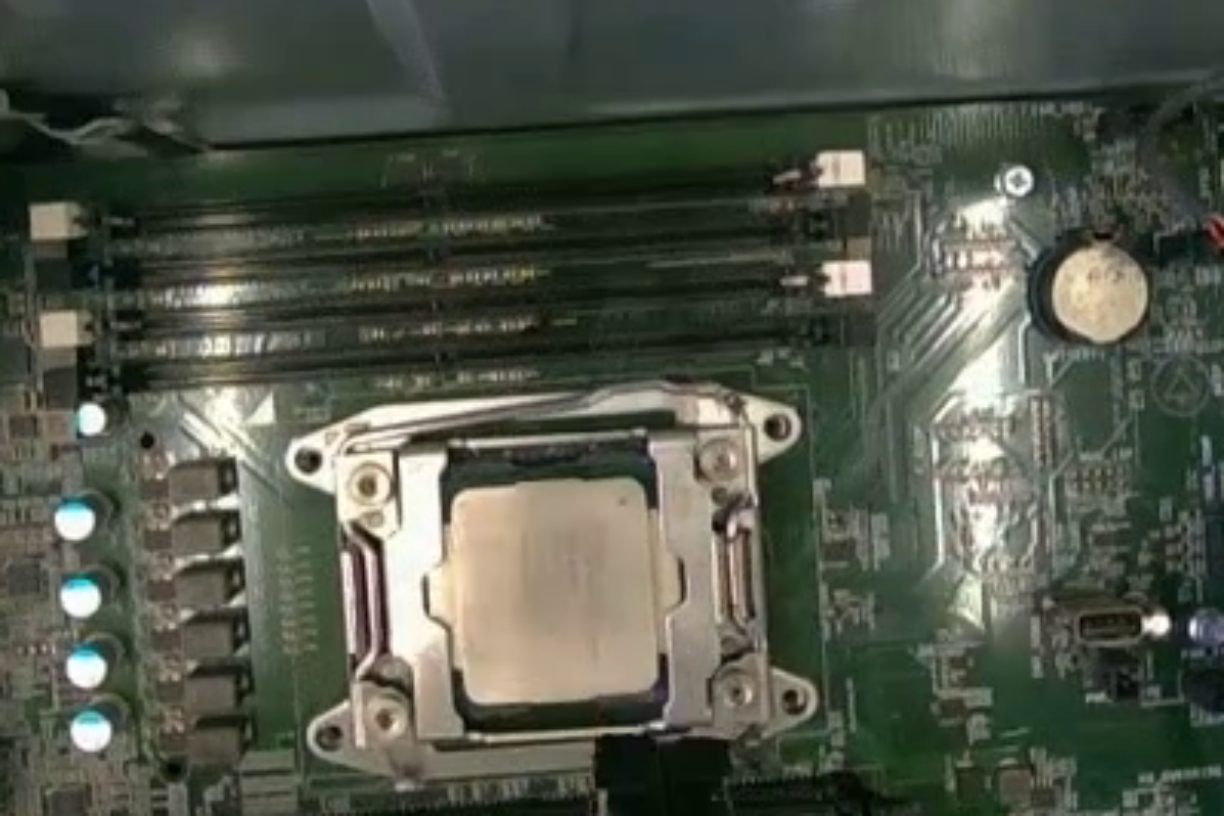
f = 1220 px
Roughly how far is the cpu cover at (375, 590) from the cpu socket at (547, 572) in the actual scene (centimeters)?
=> 3.4
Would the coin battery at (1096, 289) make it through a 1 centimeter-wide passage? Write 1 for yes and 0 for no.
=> 0
